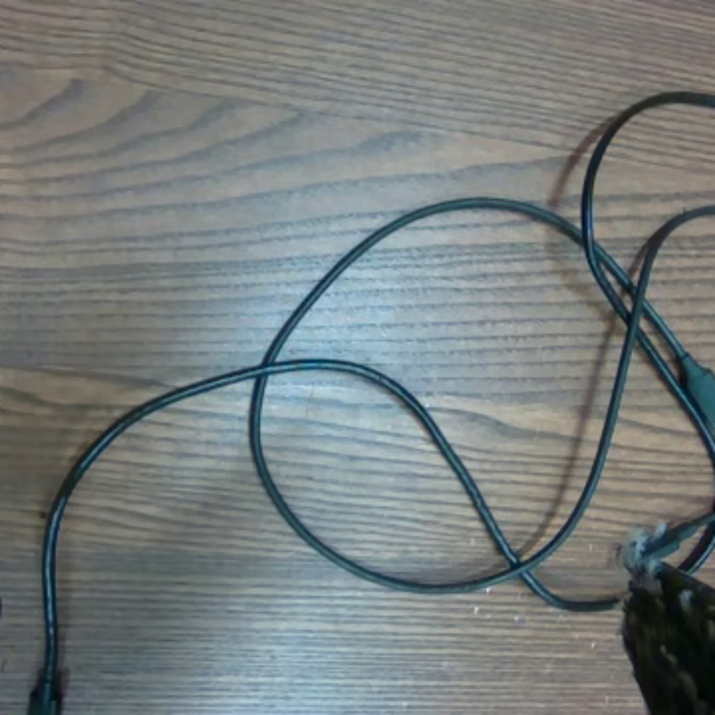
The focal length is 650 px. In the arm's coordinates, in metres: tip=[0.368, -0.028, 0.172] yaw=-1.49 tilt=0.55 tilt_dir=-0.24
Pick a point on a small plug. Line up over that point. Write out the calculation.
Small plug: pixel (710, 396)
Spot straight below the gripper: (238, 463)
Gap right in the image: about 0.221 m
Gap up in the image: about 0.029 m
Image right, in the arm's axes = (cos(yaw), sin(yaw)) = (cos(-1.49), sin(-1.49)) = (0.081, -0.997)
Image up, in the arm's axes = (-sin(yaw), cos(yaw)) = (0.997, 0.081)
Move = gap right * image right + gap up * image up = 0.221 * (0.081, -0.997) + 0.029 * (0.997, 0.081) = (0.047, -0.218) m
Goal = tip + move = (0.368, -0.028) + (0.047, -0.218) = (0.415, -0.246) m
Length of the move = sqrt(0.047^2 + (-0.218)^2) = 0.223 m
Lined up before moving (within 0.02 m)? 0.223 >= 0.02, so no
